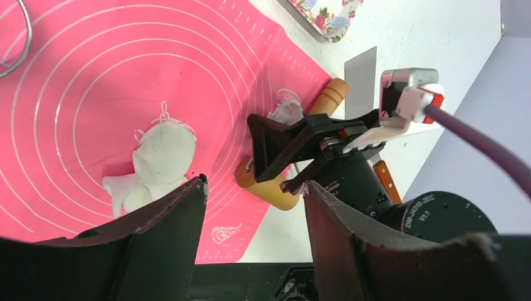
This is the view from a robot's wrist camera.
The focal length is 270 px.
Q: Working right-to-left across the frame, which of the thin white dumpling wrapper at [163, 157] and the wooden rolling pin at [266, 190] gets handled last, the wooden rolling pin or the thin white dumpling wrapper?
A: the thin white dumpling wrapper
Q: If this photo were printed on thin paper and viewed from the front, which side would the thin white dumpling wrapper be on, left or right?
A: left
